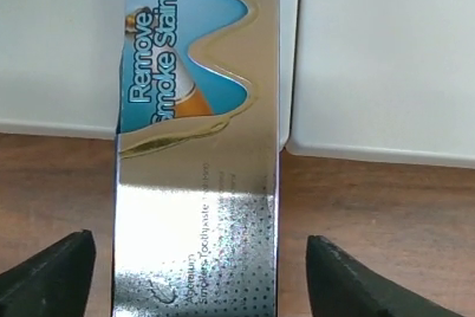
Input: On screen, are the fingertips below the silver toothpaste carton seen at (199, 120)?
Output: Yes
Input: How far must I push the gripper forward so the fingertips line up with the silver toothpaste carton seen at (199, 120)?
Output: Approximately 0.8 in
